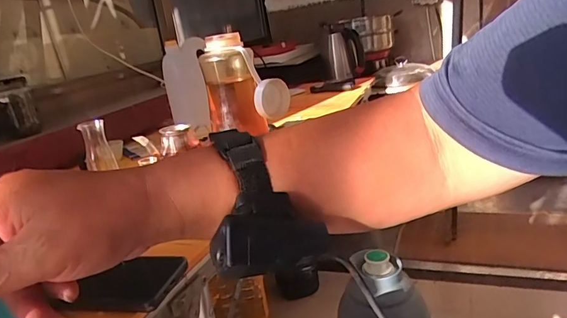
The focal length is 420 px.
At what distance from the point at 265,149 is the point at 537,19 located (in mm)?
175

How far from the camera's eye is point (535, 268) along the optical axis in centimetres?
117.2

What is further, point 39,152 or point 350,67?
point 350,67

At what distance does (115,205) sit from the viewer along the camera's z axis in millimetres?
241

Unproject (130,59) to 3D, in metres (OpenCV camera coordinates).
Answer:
(-0.753, -0.491, 2.084)

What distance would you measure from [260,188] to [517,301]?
112.1cm

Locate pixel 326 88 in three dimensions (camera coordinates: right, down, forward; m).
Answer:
(0.138, -0.224, 1.338)

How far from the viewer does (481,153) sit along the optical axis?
282mm

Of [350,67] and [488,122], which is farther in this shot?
[350,67]

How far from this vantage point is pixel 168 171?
26.4cm

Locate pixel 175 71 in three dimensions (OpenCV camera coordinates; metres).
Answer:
(-0.299, -0.242, 1.167)

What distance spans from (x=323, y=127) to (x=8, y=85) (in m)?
0.816

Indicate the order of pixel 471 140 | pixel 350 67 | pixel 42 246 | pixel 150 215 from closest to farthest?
pixel 42 246
pixel 150 215
pixel 471 140
pixel 350 67

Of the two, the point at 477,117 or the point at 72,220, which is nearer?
the point at 72,220

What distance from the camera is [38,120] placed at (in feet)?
2.944

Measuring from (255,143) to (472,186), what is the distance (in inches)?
6.13

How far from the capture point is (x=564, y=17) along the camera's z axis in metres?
0.218

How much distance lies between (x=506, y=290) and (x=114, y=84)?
4.051 ft

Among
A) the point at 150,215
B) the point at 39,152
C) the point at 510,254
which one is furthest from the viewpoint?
the point at 510,254

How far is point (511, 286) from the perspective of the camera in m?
1.158

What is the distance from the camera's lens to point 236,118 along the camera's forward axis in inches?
29.26

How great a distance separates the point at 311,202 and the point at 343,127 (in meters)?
0.058

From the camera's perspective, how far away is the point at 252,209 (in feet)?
0.849
